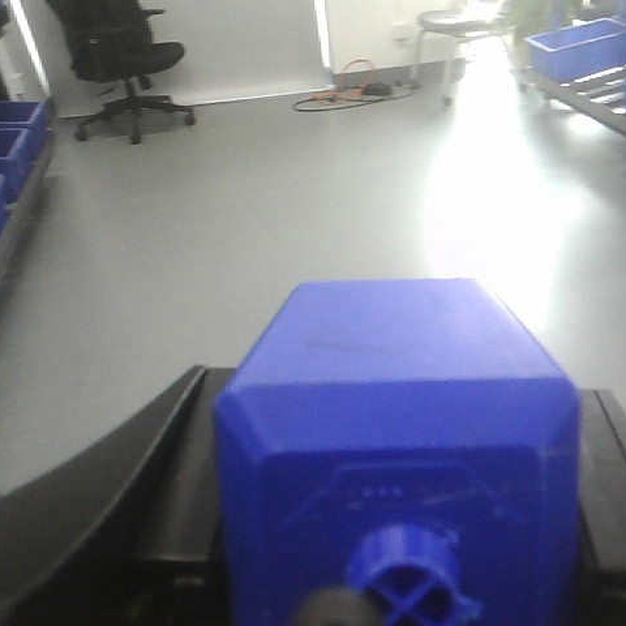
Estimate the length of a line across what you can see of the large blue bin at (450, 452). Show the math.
True size ≈ 4.3 cm
Endpoints: (218, 452), (577, 452)
Size in the image = 577 - 218 = 359 px
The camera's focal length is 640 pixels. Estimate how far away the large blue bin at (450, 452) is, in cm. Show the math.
Distance from the camera = focal length × true size / size in the image = 640 × 4.3 / 359 = 7.7 cm
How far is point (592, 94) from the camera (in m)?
2.930
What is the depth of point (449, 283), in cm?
11.4
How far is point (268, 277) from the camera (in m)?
2.178
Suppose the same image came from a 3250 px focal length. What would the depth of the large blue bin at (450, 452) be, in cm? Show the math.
Distance from the camera = focal length × true size / size in the image = 3250 × 4.3 / 359 = 38.9 cm
